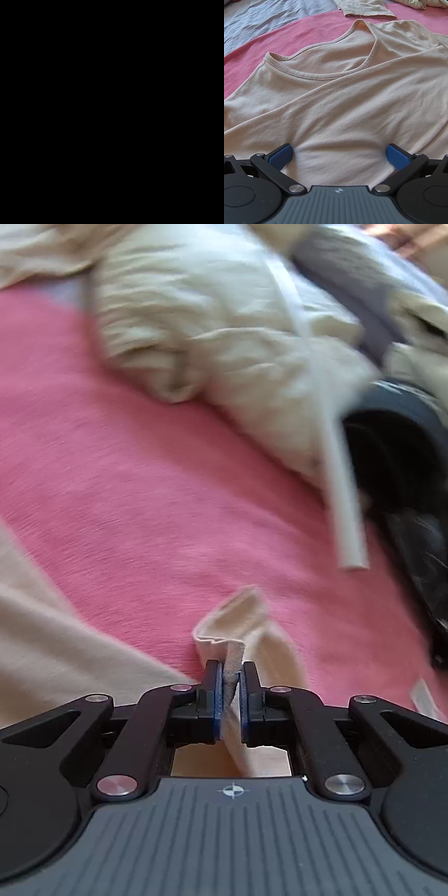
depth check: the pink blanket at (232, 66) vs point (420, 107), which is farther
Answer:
pink blanket at (232, 66)
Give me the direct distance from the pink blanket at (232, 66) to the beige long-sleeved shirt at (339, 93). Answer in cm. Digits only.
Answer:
20.5
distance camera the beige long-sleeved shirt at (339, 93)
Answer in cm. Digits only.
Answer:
15.6
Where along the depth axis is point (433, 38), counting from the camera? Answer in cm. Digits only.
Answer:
20.2
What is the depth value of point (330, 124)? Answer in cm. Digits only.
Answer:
14.1
